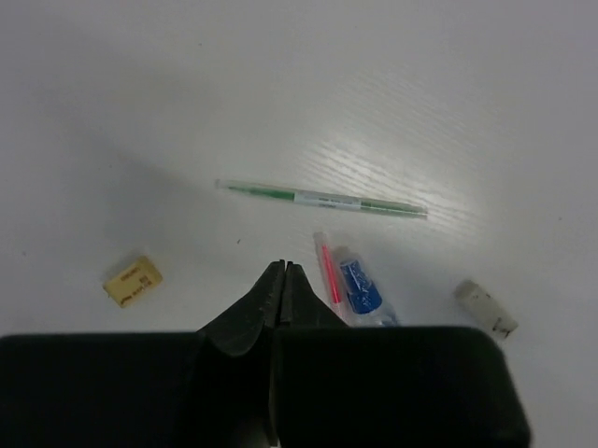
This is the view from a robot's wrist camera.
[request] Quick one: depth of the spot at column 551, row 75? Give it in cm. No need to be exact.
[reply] 26
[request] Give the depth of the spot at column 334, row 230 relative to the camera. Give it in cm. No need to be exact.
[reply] 27
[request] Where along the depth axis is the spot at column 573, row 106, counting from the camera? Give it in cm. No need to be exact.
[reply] 27
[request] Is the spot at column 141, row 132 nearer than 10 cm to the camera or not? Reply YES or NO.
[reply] NO
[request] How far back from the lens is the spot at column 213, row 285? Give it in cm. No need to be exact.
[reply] 27
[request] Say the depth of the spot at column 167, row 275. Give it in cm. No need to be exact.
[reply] 26
